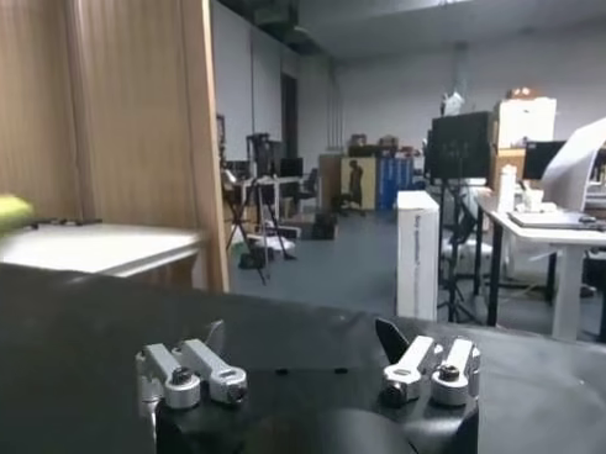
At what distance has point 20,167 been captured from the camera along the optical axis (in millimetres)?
1931

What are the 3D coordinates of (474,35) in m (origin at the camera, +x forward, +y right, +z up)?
(7.250, 2.980, 3.342)

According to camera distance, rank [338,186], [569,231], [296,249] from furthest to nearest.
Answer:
[338,186]
[296,249]
[569,231]

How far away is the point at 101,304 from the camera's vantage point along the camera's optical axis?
0.65 m

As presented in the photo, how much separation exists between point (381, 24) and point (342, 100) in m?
1.89

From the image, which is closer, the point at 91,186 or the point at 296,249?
the point at 91,186

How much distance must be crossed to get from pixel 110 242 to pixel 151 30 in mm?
904

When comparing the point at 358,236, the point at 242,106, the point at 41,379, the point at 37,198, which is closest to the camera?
the point at 41,379

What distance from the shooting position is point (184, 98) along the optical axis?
5.304 ft

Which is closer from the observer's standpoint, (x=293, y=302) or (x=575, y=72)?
(x=293, y=302)

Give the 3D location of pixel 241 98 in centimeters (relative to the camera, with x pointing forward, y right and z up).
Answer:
(701.8, -107.7, 223.0)

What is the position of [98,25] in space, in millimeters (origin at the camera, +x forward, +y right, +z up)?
(1604, -830, 817)

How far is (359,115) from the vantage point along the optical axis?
8197 millimetres

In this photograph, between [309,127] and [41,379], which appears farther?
[309,127]

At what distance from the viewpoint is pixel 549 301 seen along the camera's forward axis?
2.99m

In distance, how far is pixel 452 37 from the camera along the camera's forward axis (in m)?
7.25

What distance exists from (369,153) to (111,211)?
6.54 meters

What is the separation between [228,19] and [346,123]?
2981 millimetres

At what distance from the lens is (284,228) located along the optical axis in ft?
17.59

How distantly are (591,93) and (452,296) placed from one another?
6666mm

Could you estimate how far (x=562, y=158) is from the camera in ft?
8.16

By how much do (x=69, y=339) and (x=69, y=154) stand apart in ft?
6.27

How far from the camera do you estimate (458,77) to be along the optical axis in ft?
25.03
